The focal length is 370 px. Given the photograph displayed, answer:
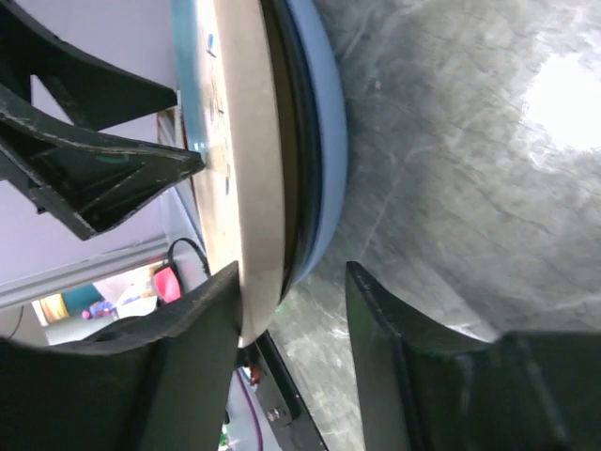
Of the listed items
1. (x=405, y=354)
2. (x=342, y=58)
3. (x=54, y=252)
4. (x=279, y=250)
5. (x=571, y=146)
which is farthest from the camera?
(x=54, y=252)

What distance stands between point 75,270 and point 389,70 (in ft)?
2.15

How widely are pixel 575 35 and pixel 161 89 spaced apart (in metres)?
0.27

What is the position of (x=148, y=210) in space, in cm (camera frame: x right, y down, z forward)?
(-26.8, -2.2, 62.3)

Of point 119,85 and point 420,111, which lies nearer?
point 420,111

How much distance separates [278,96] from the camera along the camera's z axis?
0.12 meters

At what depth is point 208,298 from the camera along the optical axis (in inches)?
3.97

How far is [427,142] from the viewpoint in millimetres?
138

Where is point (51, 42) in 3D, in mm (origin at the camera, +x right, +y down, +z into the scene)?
(-161, -114, 230)

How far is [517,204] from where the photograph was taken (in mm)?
115

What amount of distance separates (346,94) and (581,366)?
154 mm

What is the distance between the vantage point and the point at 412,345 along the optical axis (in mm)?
66

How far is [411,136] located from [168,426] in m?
0.12

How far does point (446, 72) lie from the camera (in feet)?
0.41

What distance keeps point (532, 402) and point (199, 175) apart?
274 millimetres

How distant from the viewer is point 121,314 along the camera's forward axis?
230.7 cm

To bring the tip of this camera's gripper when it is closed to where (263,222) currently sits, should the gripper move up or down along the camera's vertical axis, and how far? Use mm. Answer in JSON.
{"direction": "up", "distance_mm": 19}

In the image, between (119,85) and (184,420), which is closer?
(184,420)

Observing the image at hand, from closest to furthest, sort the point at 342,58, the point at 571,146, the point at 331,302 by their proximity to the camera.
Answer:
1. the point at 571,146
2. the point at 342,58
3. the point at 331,302

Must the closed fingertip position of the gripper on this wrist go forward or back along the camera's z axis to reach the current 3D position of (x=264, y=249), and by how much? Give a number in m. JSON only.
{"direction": "back", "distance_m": 0.029}

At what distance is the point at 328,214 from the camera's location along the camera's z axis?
0.505 ft

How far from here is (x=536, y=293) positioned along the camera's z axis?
0.12m

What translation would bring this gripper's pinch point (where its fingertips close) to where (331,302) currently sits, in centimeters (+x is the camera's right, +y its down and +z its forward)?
(2.0, 3.1, 8.5)

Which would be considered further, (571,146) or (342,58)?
(342,58)

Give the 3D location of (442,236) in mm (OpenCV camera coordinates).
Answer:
(53, 5, 144)

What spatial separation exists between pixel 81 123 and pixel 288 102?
225 millimetres

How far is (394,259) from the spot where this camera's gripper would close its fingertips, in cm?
5.1
